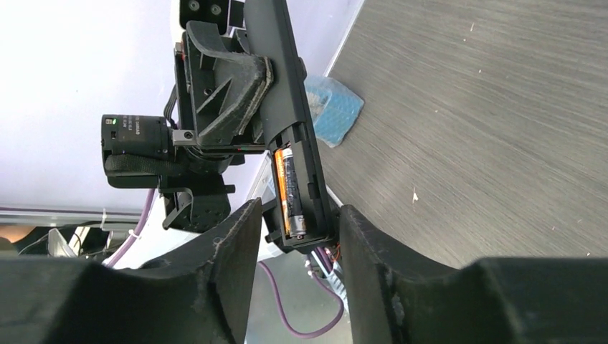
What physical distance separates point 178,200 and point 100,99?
35.6 cm

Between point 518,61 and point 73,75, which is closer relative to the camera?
point 518,61

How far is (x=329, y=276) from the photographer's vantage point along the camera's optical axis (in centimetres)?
56.5

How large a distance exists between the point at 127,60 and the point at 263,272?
1.723 feet

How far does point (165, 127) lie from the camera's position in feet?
0.942

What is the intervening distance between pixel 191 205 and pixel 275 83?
0.214m

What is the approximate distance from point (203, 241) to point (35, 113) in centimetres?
62.6

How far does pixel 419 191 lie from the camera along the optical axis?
44.9 cm

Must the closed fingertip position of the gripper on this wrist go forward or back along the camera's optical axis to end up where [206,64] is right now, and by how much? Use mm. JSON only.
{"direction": "forward", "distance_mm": 72}

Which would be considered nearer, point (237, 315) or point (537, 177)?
point (237, 315)

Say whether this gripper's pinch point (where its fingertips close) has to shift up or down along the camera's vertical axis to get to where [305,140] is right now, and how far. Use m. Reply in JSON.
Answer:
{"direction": "up", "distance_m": 0.032}

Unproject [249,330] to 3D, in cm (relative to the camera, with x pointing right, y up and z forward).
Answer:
(-13.8, -38.8, 75.9)

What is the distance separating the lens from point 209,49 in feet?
0.685

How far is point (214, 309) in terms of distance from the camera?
7.7cm

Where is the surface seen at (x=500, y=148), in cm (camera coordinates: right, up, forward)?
(23.5, 2.9, 37.2)

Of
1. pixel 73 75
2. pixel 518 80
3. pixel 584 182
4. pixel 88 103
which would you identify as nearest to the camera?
pixel 584 182

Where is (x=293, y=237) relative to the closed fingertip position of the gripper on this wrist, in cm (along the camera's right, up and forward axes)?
(-0.3, -1.4, 0.1)

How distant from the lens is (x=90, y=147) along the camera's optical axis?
59.9 centimetres

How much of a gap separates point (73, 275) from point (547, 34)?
0.466 meters

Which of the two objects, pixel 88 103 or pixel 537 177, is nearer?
pixel 537 177

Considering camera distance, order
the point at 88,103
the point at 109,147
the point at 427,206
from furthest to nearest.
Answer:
the point at 88,103
the point at 427,206
the point at 109,147

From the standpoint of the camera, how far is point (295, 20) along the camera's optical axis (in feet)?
2.073

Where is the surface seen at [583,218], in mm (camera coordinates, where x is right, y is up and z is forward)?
(275, -45, 304)

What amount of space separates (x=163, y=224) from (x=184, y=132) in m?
0.172

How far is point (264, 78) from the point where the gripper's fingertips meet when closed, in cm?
6.8

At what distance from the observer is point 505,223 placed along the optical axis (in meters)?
0.356

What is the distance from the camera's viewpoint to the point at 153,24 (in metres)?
0.529
